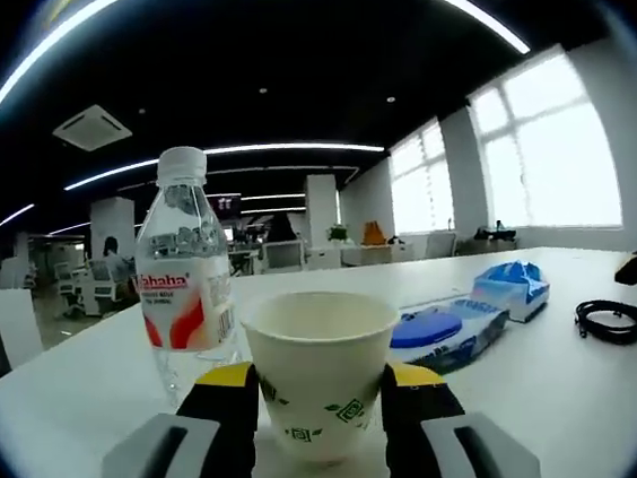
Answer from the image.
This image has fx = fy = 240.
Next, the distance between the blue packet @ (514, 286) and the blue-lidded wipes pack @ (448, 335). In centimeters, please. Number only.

14.5

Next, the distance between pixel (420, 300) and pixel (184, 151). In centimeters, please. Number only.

42.2

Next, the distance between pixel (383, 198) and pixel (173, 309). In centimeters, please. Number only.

515.3

